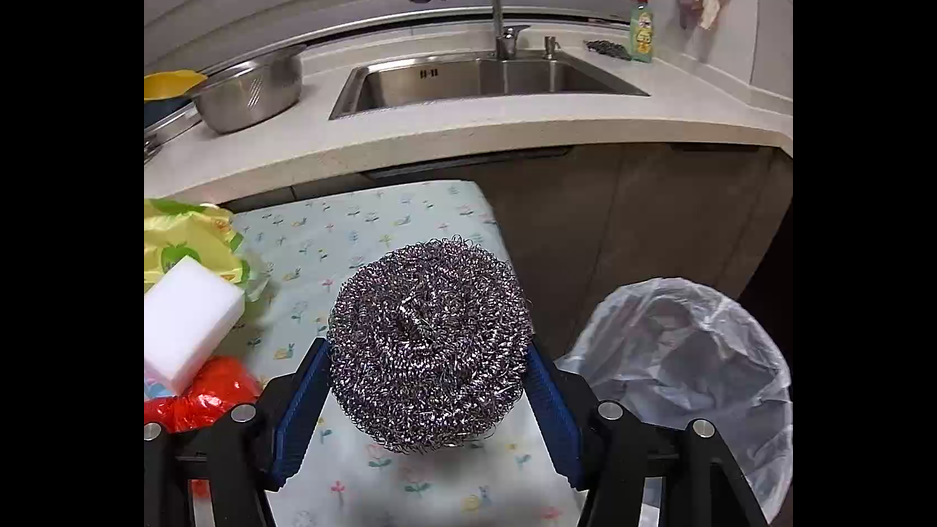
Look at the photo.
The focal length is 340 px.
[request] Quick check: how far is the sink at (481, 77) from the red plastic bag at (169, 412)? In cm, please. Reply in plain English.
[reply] Somewhere around 90.7 cm.
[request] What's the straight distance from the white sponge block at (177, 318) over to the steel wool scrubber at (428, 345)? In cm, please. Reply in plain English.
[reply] roughly 20.9 cm
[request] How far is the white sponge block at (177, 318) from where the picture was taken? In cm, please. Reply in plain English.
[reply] 18.1 cm or so.
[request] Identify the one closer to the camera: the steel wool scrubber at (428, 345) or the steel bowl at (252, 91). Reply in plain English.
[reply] The steel wool scrubber, it seems.
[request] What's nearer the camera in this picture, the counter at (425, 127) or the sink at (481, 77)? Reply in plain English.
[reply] The closer one is the counter.
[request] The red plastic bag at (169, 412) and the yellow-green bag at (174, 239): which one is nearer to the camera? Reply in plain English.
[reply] It's the red plastic bag.
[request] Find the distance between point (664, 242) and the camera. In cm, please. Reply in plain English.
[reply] That's 66.9 cm.
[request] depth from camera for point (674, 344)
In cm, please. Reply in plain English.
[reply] Looks like 32.8 cm.
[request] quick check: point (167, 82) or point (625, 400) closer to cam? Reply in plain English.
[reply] That would be point (625, 400).
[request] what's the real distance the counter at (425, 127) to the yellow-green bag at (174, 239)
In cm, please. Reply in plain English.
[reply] Roughly 31.8 cm in a straight line.
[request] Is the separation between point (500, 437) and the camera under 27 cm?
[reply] Yes
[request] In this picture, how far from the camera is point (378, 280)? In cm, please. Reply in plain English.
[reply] That's 12.3 cm.
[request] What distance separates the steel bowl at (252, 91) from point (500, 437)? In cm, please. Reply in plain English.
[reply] Around 63.3 cm, point to point.
